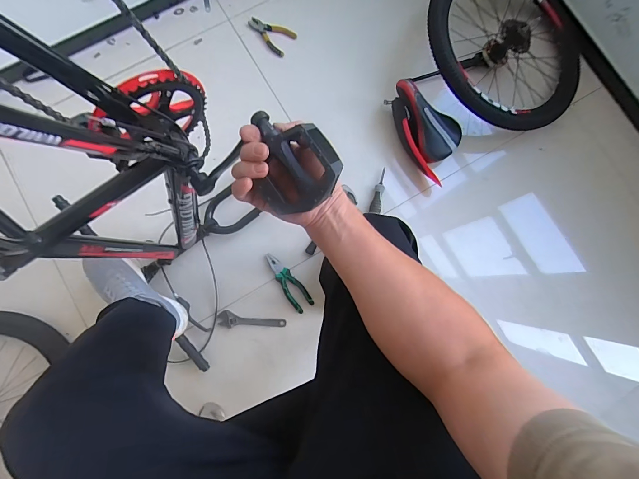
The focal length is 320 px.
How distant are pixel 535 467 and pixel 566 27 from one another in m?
1.16

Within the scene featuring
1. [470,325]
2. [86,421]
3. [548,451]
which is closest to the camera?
[548,451]

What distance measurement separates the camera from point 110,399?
406 millimetres

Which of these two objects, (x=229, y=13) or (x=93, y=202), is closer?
(x=93, y=202)

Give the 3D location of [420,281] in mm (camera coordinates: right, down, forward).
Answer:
(104, 43, 331)

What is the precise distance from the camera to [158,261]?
883 mm

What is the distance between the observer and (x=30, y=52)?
0.911ft

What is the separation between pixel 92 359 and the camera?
17.04 inches

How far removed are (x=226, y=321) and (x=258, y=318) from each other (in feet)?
0.29

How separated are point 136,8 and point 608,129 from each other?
1.44 m

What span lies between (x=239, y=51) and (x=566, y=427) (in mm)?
1124

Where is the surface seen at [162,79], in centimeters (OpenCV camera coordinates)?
(-19.6, -20.0, 40.0)

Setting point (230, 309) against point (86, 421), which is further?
point (230, 309)

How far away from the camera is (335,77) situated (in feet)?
3.18

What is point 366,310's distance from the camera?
13.70 inches

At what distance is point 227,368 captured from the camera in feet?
2.87

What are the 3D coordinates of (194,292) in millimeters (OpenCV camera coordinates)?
(-347, 146, 891)

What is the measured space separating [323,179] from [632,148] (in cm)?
102.4

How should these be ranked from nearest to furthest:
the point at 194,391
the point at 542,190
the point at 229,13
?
the point at 194,391
the point at 229,13
the point at 542,190

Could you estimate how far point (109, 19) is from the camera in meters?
0.90

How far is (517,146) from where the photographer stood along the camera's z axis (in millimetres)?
1583

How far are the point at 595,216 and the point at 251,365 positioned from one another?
54.20 inches

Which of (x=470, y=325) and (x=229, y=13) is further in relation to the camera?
(x=229, y=13)
